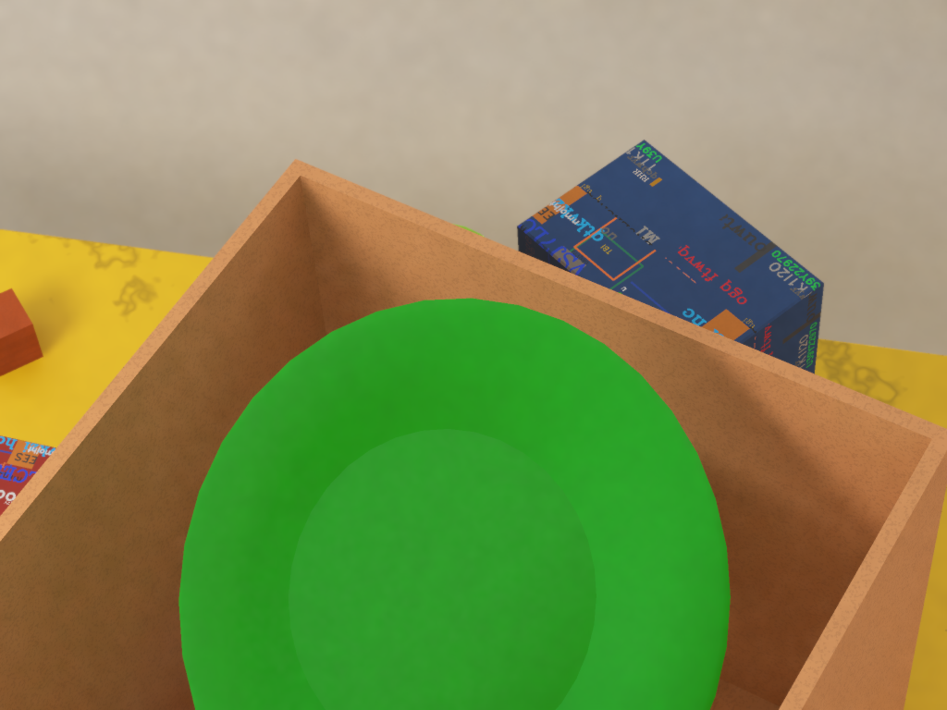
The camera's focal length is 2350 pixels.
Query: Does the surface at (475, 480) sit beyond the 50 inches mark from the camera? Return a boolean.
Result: false
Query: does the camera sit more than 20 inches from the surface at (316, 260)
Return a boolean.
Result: true
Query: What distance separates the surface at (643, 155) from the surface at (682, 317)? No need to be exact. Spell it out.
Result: three inches
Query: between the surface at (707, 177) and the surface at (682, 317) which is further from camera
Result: the surface at (707, 177)
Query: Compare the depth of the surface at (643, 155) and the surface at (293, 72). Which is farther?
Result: the surface at (293, 72)
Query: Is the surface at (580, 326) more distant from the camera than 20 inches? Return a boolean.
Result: true
